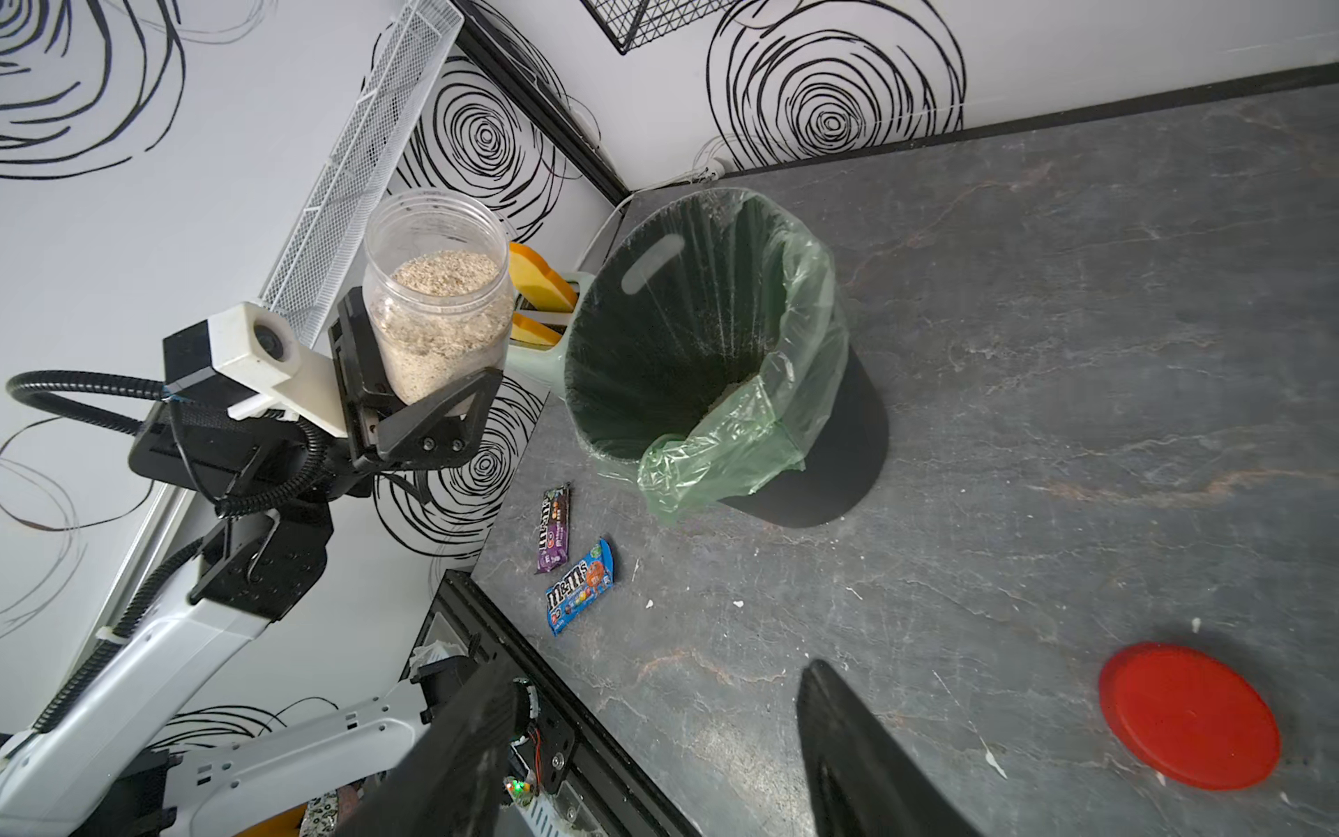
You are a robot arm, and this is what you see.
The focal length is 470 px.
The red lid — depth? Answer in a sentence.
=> I'd say 268 mm.
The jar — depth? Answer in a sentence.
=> I'd say 252 mm.
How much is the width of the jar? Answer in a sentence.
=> I'd estimate 76 mm.
